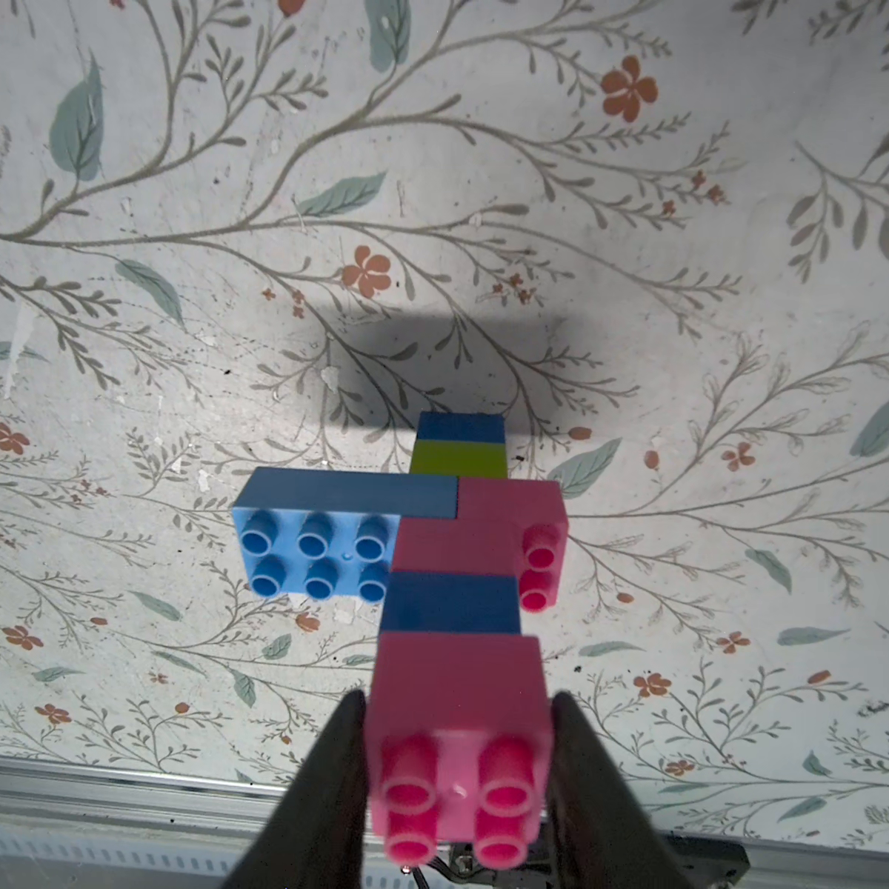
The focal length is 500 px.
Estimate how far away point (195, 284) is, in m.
0.168
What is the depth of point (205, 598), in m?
0.241
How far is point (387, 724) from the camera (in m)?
0.081
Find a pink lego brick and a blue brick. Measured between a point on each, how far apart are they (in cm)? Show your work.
Pink lego brick: at (457, 711), depth ≈ 8.3 cm
Blue brick: at (433, 603), depth ≈ 11.3 cm
Gap in the image plane ≈ 1.0 cm
Depth gap = 11.3 - 8.3 = 3.0 cm
Distance = √(gap in the image plane² + depth gap²) = √(1.0² + 3.0²) = 3.2 cm
